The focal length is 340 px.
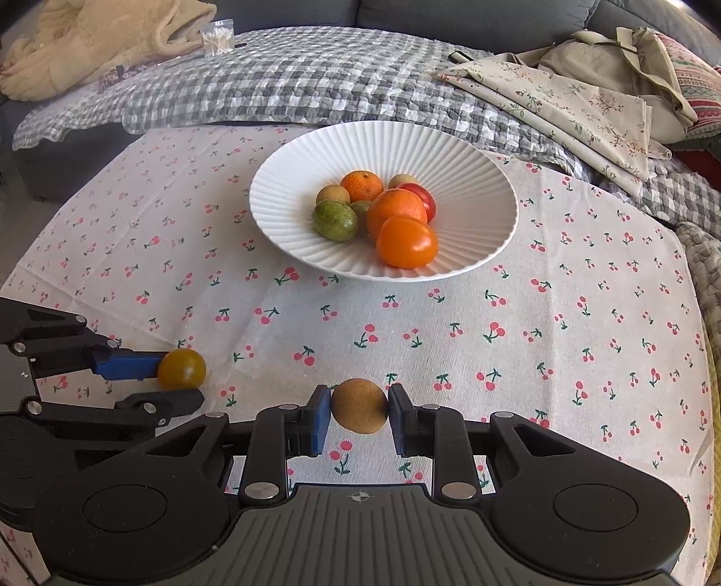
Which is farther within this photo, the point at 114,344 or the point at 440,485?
the point at 114,344

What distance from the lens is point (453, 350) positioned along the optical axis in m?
0.210

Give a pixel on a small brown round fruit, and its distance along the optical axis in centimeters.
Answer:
(358,405), 12.8 centimeters

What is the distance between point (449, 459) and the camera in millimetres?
68

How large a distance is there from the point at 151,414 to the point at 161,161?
375 mm

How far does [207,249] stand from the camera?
0.263m

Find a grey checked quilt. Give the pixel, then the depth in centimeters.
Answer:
(292, 77), 37.4 centimeters

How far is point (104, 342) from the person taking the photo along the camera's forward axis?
0.148m

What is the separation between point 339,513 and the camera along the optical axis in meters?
0.052

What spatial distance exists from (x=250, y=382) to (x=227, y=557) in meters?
0.166

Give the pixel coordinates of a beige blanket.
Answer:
(90, 40)

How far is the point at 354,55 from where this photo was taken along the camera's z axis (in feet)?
1.338

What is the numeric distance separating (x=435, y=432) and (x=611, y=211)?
1.161ft

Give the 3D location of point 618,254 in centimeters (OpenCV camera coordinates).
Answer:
(25.9, -5.8, 26.3)

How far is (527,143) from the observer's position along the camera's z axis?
320mm

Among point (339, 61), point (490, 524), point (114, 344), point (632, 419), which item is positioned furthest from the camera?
point (339, 61)

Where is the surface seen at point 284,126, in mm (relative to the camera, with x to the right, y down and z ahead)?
(-103, -246, 390)

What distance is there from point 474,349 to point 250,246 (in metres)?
0.189

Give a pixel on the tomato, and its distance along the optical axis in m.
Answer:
(180, 369), 0.176 m

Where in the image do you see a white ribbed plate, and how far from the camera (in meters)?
[474,180], 0.269 meters

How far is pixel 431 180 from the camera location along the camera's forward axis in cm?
28.7

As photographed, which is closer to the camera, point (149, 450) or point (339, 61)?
point (149, 450)
